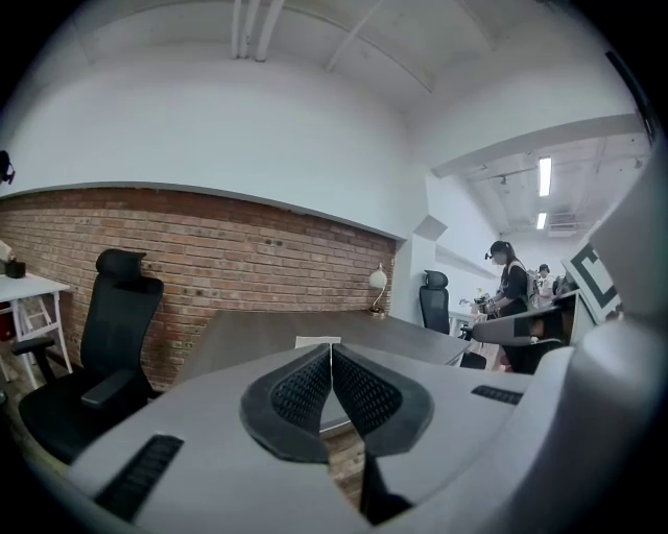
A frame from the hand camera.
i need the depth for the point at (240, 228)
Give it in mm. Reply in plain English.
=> The point at (240, 228) sits 860 mm from the camera.
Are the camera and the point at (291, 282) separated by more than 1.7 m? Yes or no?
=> no
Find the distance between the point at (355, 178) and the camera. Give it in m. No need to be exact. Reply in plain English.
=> Along the camera's viewing axis, the point at (355, 178) is 1.06 m out.
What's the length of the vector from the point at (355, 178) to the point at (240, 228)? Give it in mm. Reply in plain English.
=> As the crow flies, the point at (355, 178) to the point at (240, 228) is 863 mm.
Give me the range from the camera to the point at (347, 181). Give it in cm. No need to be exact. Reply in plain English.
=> The point at (347, 181) sits 103 cm from the camera.
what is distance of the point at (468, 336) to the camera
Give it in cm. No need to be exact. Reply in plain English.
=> The range from the camera to the point at (468, 336) is 113 cm.
